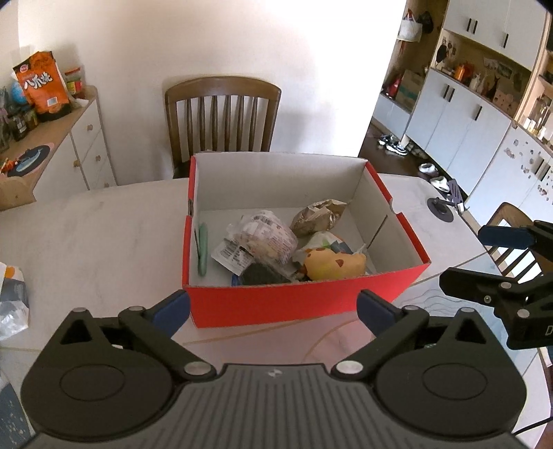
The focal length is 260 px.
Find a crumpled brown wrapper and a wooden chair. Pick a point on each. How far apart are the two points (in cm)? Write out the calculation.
Crumpled brown wrapper: at (319, 216), depth ≈ 37.7 cm
Wooden chair: at (223, 86), depth ≈ 90.9 cm
Offset across the image ≈ 61.6 cm
Depth offset = 90.9 - 37.7 = 53.2 cm
Straight-line distance = √(offset across the image² + depth offset²) = √(61.6² + 53.2²) = 81.4 cm
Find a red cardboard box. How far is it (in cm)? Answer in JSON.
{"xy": [304, 300], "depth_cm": 27.6}
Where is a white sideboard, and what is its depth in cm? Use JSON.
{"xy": [69, 152], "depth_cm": 57.4}
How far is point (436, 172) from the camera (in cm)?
222.4
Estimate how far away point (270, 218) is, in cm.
34.3
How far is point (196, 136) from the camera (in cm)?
104.1
